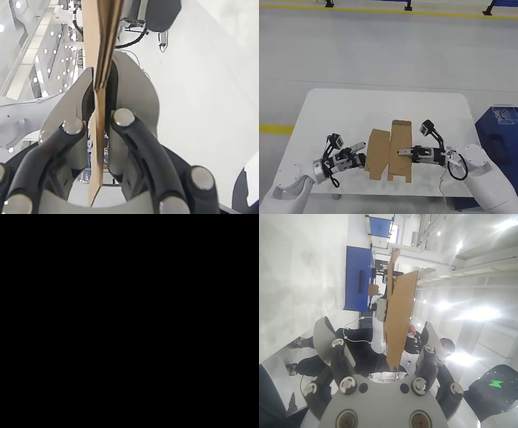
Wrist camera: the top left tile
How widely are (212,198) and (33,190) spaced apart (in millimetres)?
55

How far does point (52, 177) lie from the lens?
0.255ft

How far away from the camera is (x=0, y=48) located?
4936mm

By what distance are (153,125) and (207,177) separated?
0.101 feet

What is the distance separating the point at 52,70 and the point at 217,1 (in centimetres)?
679.0

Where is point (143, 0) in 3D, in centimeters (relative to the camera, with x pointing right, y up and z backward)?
(2.2, 13.0, -25.2)

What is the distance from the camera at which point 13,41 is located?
5.37m

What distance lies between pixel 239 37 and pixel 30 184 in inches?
15.98

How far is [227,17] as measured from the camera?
1.330ft

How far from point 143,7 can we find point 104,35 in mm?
207

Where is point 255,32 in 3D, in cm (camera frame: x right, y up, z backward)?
(19.4, 11.3, -34.3)

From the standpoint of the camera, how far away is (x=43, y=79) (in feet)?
21.32

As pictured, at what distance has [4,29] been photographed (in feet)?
16.23

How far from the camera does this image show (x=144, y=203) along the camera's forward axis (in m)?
0.07

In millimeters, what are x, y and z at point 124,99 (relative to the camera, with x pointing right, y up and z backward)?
(-1, 4, -106)

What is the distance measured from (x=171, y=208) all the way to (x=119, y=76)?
0.07 meters

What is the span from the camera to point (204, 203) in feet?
0.24

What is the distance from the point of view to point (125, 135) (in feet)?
0.29
